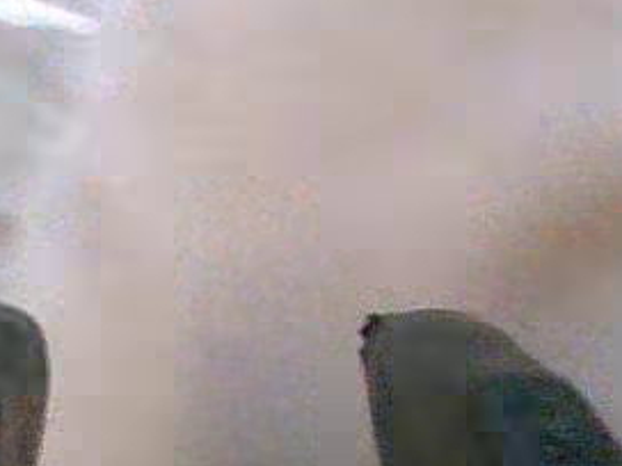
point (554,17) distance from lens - 13.3 cm
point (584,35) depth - 13.3 cm
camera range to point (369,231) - 14.0 cm
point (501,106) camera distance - 13.3 cm
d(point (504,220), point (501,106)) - 1.6 cm
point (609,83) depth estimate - 13.4 cm
